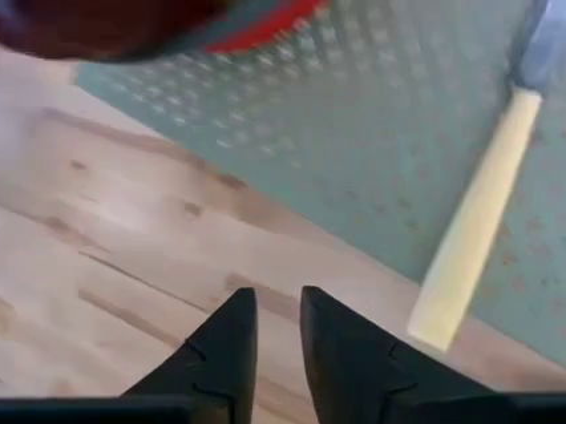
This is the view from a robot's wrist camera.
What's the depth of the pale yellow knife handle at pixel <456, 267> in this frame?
About 0.185 meters.
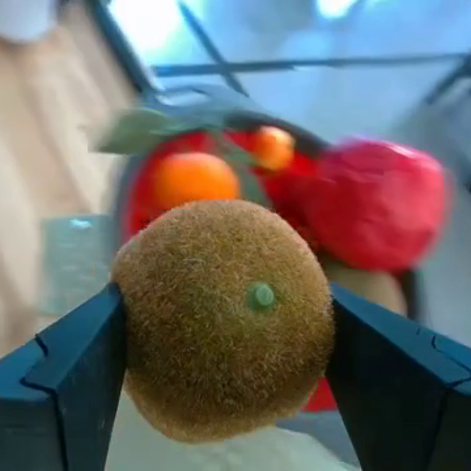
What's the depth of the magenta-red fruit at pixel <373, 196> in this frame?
About 0.217 meters.
